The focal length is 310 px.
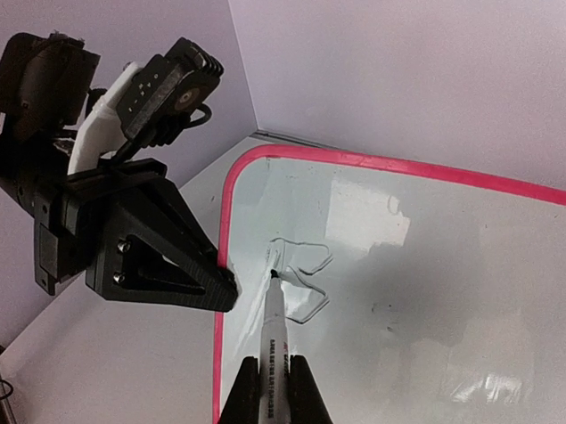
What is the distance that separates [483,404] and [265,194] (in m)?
0.14

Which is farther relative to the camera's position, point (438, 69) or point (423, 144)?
point (423, 144)

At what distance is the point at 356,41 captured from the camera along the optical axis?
0.46m

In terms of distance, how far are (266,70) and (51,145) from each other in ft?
1.80

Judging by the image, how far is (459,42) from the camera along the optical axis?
0.36m

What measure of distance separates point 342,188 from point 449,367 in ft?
0.29

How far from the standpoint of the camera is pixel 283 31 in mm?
533

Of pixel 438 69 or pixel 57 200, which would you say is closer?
pixel 57 200

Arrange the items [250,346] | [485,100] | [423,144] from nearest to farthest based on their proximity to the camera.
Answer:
[250,346] → [485,100] → [423,144]

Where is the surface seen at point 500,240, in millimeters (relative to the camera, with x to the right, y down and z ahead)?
(81, 10, 94)

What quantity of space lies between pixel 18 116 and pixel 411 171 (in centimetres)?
22.2

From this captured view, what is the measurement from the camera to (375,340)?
118 millimetres

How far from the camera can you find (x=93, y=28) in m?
0.36

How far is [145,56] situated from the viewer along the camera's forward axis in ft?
1.51

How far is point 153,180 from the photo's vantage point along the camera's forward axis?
0.553 ft

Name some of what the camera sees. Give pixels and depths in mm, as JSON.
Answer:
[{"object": "slim marker", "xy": [274, 330], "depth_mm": 103}]

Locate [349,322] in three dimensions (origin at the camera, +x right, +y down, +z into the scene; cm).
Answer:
(2.9, 4.7, 12.3)

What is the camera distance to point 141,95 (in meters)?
0.12
